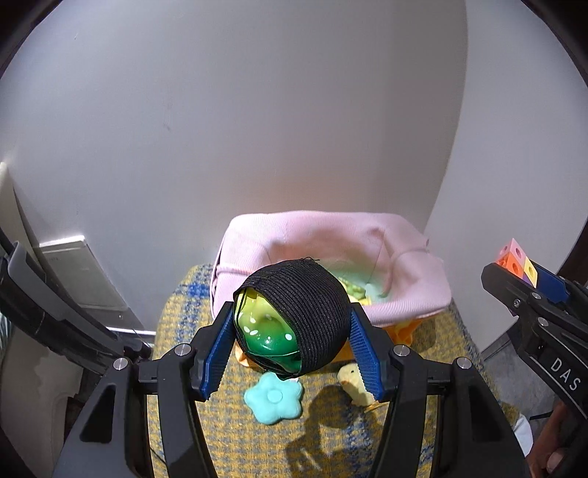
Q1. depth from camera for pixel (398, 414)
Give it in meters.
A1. 0.044 m

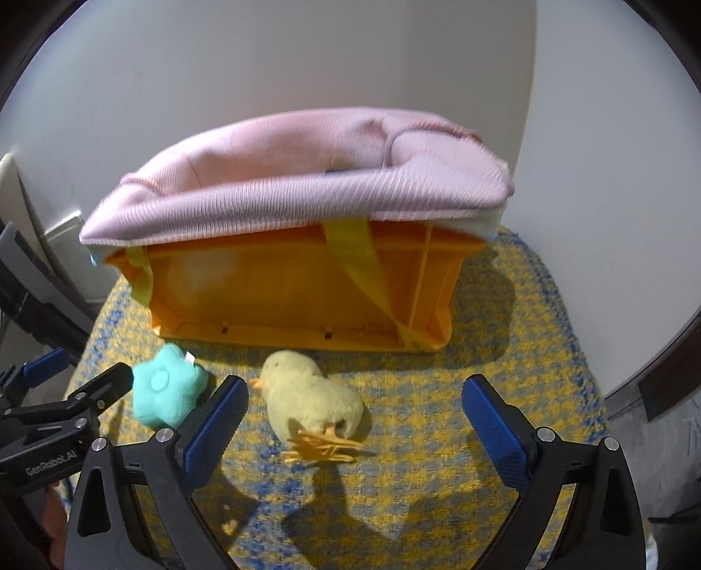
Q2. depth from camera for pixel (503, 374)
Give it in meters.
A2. 0.189 m

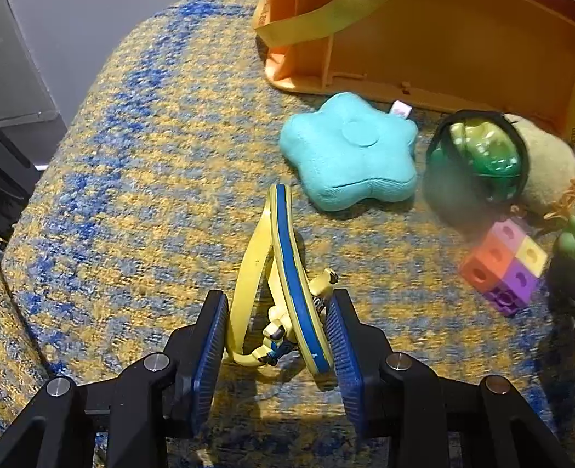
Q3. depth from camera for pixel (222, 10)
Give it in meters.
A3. 0.292 m

